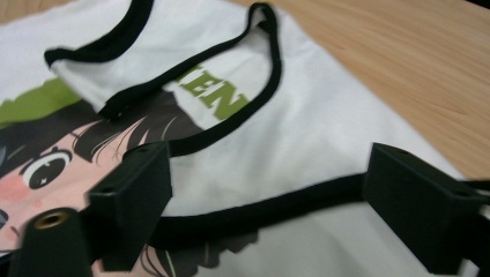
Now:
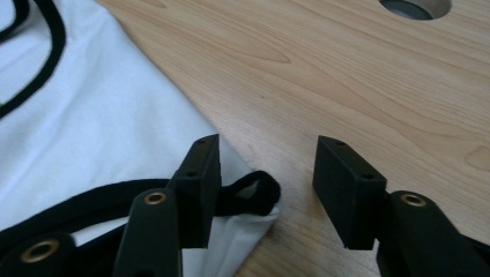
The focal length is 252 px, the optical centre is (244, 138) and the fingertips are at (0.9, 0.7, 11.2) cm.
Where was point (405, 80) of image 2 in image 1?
out of view
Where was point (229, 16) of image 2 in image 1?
[402, 67]
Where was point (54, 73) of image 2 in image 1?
[282, 81]
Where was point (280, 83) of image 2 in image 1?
[463, 130]
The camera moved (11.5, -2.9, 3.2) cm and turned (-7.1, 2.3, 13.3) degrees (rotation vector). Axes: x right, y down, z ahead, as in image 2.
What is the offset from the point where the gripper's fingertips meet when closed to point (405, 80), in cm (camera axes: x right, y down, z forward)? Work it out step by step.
Match in image 1: out of view, so can't triangulate
Depth ≈ 14.0 cm
Right of the camera = (x - centre x) * depth / focal length = (405 - 244) * 14.0 / 252 = 8.9 cm
Down from the camera = (y - centre y) * depth / focal length = (80 - 138) * 14.0 / 252 = -3.2 cm
From the fingertips = (right, down, depth) - fingertips = (8.9, -3.2, 14.0) - (0.9, 0.7, 11.2) = (8.0, -3.9, 2.8) cm
Would the fingertips close on that exact spot? no
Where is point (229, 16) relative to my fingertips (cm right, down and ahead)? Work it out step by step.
Match in image 1: (402, 67)
Lens distortion: small
Without the rotation = (402, 67) rotated by (7.1, -2.3, -13.3) degrees = (372, -1)
Parallax in x = 372 - 229 = 143 px
Pixels from centre = 372 - 244 = 128 px
Depth = (focal length * move right - pixels from centre * move ahead) / parallax = (252 * 11.5 - 128 * 3.2) / 143 = (2898 - 409.6) / 143 = 2488.4 / 143 = 17.4 cm
Right of the camera = (x - centre x) * depth / focal length = (229 - 244) * 17.4 / 252 = -1.0 cm
Down from the camera = (y - centre y) * depth / focal length = (16 - 138) * 17.4 / 252 = -8.4 cm
From the fingertips = (right, down, depth) - fingertips = (-1.0, -8.4, 17.4) - (0.9, 0.7, 11.2) = (-1.9, -9.1, 6.2) cm
Would the fingertips close on that exact spot? no
